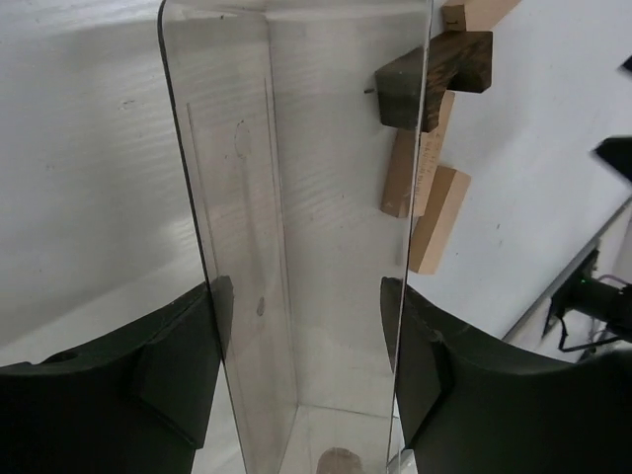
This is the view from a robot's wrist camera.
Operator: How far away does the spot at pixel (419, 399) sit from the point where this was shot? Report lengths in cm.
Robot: 9.6
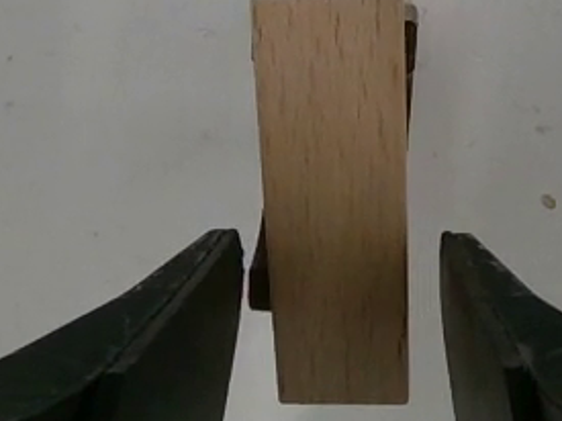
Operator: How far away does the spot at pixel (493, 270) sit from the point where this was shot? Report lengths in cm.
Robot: 11.7
